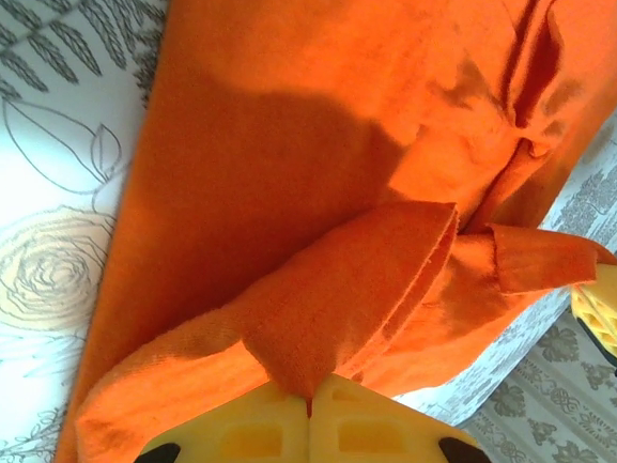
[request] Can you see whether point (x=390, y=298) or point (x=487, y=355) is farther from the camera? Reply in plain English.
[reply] Point (x=487, y=355), it's more distant.
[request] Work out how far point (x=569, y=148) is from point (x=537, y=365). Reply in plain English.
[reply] Around 60.7 cm, point to point.
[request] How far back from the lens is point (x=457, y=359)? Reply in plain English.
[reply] Roughly 27.6 cm from the viewpoint.
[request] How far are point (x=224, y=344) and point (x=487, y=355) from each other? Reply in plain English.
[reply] roughly 48.1 cm
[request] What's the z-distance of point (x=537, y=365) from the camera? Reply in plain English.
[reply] Depth: 71.3 cm.
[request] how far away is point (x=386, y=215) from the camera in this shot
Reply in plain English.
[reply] 13.5 cm, roughly.
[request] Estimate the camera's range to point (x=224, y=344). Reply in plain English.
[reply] It's roughly 10.4 cm from the lens.
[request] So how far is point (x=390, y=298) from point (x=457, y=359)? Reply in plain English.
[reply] Somewhere around 19.3 cm.
